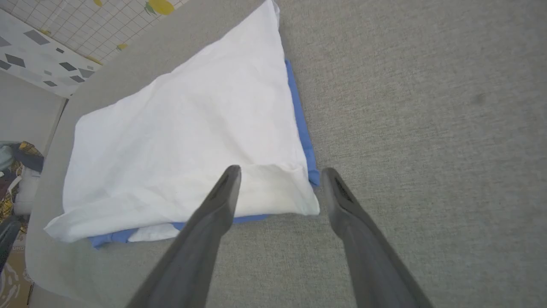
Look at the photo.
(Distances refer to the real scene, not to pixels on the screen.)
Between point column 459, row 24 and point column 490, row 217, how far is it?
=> It comes to 12.4 cm.
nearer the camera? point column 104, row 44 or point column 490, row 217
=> Point column 490, row 217 sits closer.
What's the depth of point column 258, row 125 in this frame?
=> Its depth is about 15.5 cm.
